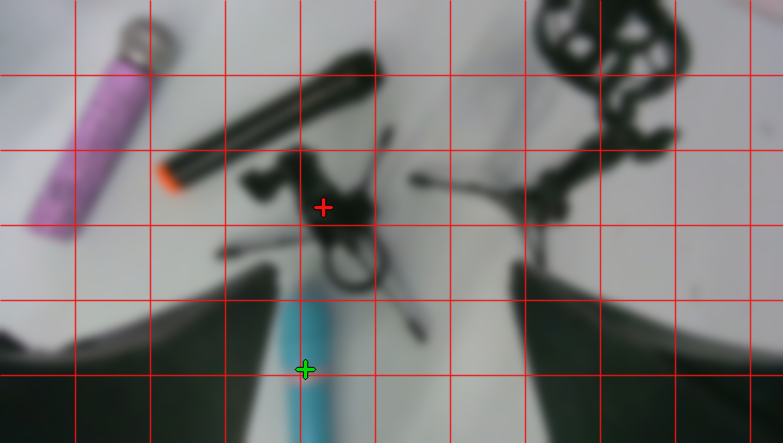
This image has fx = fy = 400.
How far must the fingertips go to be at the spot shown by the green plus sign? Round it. Around 9 inches to the spot shown by the green plus sign.
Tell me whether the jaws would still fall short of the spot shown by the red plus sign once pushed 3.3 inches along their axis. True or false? false
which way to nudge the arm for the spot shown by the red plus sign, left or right Left.
